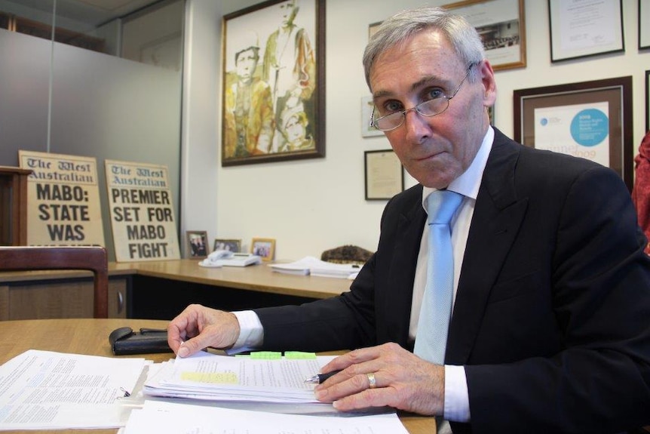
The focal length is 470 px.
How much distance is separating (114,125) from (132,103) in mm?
201

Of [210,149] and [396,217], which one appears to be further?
[210,149]

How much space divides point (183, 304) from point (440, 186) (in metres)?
2.06

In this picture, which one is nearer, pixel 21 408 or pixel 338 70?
pixel 21 408

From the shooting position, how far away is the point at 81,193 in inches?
109

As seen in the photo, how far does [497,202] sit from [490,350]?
11.3 inches

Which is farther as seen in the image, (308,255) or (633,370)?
(308,255)

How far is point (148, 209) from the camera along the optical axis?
10.1 feet

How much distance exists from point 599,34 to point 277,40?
6.10 feet

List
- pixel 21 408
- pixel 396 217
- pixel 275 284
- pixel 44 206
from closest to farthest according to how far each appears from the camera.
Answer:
pixel 21 408, pixel 396 217, pixel 275 284, pixel 44 206

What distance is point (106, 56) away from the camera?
9.87ft

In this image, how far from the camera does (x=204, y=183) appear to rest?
3346 millimetres

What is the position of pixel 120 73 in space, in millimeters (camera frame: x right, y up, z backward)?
(-1346, 942, -3061)

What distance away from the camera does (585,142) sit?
2.01 m

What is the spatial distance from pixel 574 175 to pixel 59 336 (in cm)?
120

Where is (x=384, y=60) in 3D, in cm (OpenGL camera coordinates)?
(13, 34, -100)

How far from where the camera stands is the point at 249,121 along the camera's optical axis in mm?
3178

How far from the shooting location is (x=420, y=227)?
1.12 metres

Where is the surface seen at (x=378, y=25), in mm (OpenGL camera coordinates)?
(301, 1069, -2600)

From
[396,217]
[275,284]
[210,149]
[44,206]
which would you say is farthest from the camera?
[210,149]

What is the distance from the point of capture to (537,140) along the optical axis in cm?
213

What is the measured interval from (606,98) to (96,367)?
2104 millimetres

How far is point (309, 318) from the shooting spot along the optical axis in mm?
1111
